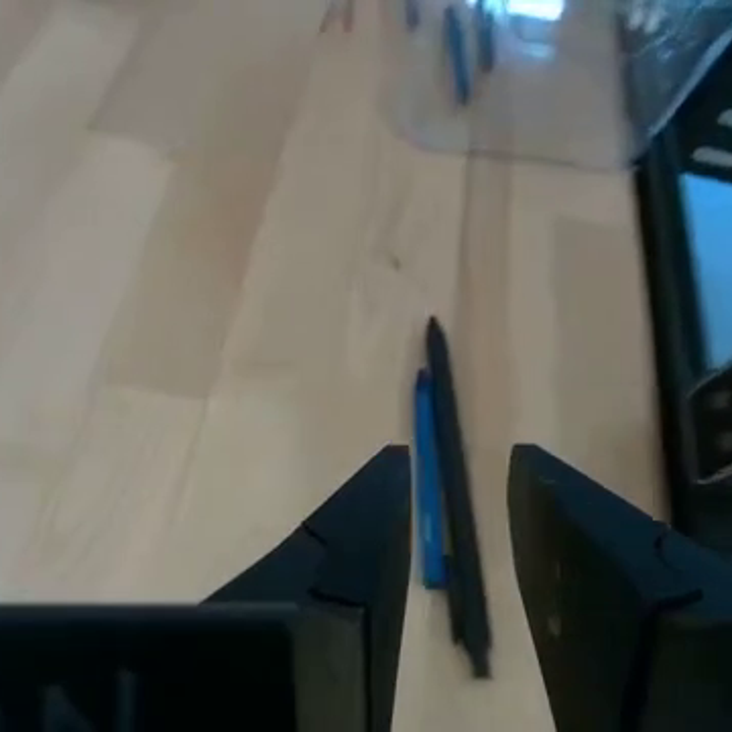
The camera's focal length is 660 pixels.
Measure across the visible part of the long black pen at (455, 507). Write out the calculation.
Physical size ≈ 14.2 cm
Edge pixels: (430, 322), (478, 677)
Size in pixels = sqrt((478 - 430)^2 + (677 - 322)^2) = 358 px
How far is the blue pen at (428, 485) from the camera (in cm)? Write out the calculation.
Physical size ≈ 8.9 cm
Edge pixels: (423, 368), (433, 588)
Size in pixels = sqrt((433 - 423)^2 + (588 - 368)^2) = 220 px
Depth = focal length * physical size / size in pixels = 660 * 8.9 / 220 = 26.7 cm
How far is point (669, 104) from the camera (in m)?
0.343
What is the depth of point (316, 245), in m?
0.308
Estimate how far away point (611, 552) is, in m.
0.069
